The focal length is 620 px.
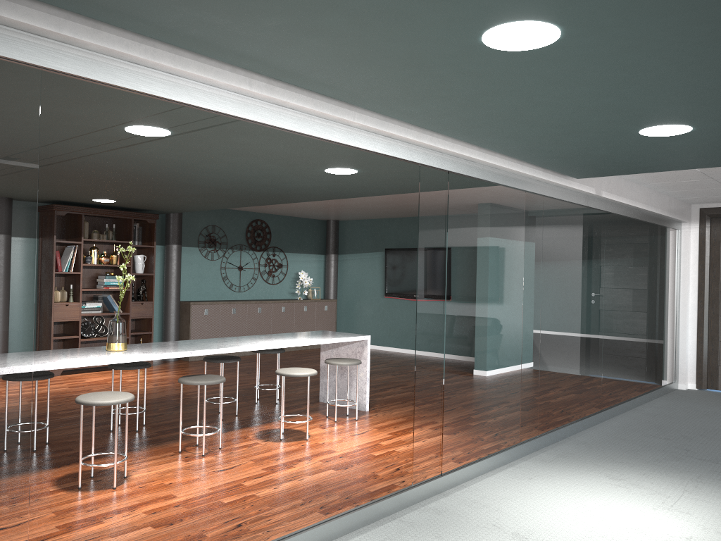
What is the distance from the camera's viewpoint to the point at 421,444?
139 inches

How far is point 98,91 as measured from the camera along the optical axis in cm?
275

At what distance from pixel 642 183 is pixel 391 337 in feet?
17.4

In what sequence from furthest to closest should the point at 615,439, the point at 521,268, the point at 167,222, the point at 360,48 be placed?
the point at 167,222 > the point at 615,439 > the point at 521,268 > the point at 360,48

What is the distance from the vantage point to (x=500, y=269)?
4166mm

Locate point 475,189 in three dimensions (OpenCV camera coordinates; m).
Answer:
(0.72, -0.50, 3.91)

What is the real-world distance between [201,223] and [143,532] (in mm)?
6694

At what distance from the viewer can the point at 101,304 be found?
7.70 meters

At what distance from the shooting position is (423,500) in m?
3.50

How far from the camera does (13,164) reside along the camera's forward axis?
190 centimetres

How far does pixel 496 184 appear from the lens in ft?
13.5

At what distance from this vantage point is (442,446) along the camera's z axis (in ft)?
12.1

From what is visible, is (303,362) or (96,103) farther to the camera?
(303,362)

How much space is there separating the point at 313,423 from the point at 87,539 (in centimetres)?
252

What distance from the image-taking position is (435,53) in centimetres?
217

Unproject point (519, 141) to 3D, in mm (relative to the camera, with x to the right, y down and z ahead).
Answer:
(901, -730, 3545)

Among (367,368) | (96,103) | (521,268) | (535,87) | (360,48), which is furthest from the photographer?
(367,368)

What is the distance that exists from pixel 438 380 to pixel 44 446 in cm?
283

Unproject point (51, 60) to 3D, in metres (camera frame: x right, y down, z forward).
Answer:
(-0.97, -0.66, 1.95)

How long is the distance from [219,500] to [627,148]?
306 cm

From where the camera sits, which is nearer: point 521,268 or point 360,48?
point 360,48

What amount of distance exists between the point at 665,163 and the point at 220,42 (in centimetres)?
314

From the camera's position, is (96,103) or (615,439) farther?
(615,439)
